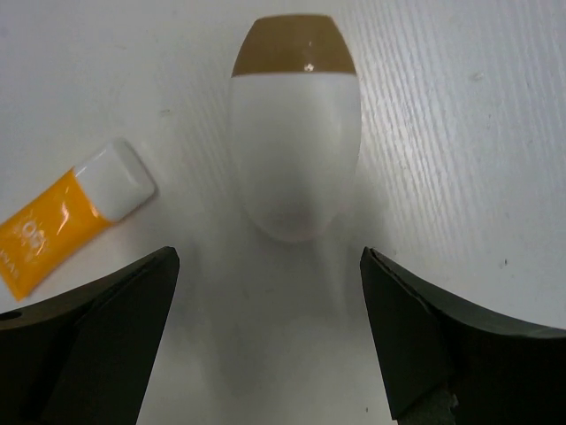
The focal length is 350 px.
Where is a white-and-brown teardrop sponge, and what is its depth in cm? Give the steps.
Pixel: (294, 133)
Edges: (232, 129), (361, 126)
Size in the image = √((361 - 232)² + (129 - 126)²) = 129 px
Actual size ≈ 5.8 cm
Distance = focal length · actual size / size in the image = 350 · 5.8 / 129 = 15.7 cm
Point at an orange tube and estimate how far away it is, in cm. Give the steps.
Pixel: (53, 234)
Edges: (46, 189), (88, 242)
Size in the image = √((88 - 46)² + (242 - 189)²) = 68 px
Actual size ≈ 3.4 cm
Distance = focal length · actual size / size in the image = 350 · 3.4 / 68 = 17.5 cm
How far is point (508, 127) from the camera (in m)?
0.156
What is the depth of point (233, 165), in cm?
16.8
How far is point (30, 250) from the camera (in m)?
0.188
